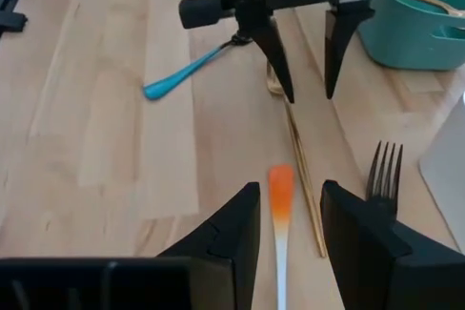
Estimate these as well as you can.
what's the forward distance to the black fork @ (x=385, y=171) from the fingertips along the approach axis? About 151 mm.
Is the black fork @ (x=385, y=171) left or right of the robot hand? Right.
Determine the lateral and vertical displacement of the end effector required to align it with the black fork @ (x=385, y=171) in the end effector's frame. Right by 96 mm; down by 66 mm.
